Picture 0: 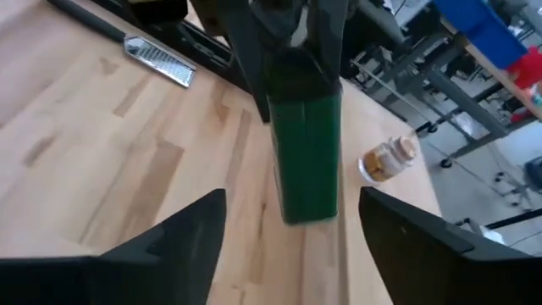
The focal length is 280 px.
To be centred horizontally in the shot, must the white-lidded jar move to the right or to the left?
Left
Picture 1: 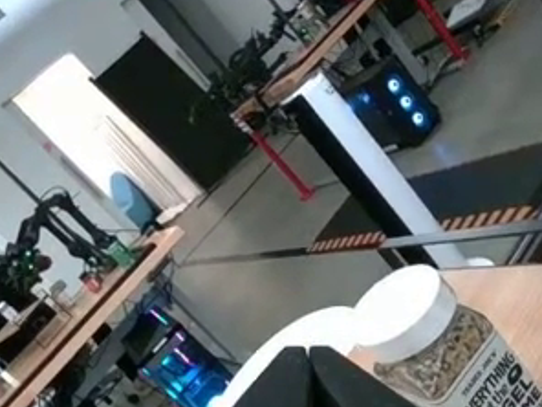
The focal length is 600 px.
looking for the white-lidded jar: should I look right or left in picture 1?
Right
